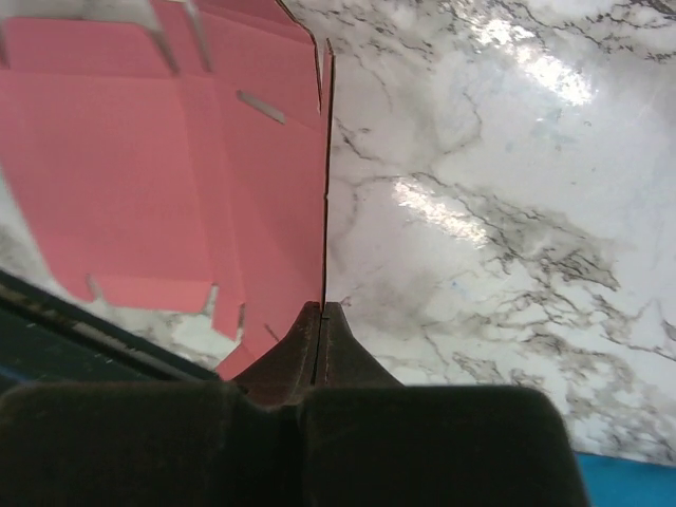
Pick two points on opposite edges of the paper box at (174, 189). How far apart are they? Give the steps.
Physical size ≈ 17.6 cm
Endpoints: (11, 189), (325, 189)
Size in pixels = 325 − 11 = 314 px
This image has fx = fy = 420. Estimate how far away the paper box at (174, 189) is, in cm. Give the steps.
Depth = focal length × physical size / size in pixels = 420 × 17.6 / 314 = 23.5 cm
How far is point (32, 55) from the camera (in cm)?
18.9
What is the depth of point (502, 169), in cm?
20.1
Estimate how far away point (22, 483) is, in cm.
3.0
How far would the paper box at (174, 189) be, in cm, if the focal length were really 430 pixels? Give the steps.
Depth = focal length × physical size / size in pixels = 430 × 17.6 / 314 = 24.1 cm
